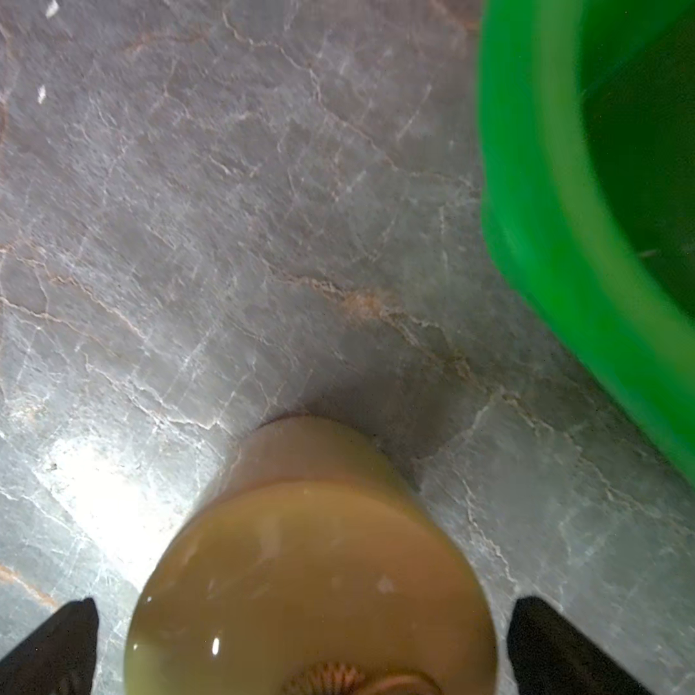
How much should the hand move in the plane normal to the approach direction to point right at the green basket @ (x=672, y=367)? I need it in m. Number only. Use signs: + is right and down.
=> [0.063, -0.057]
